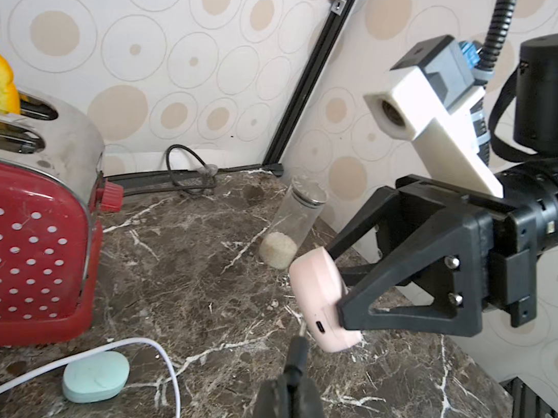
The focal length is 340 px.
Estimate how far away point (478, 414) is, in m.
0.574
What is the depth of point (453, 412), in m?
0.552
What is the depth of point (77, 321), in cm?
36.9
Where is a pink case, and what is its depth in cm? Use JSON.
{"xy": [315, 277], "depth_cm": 19.0}
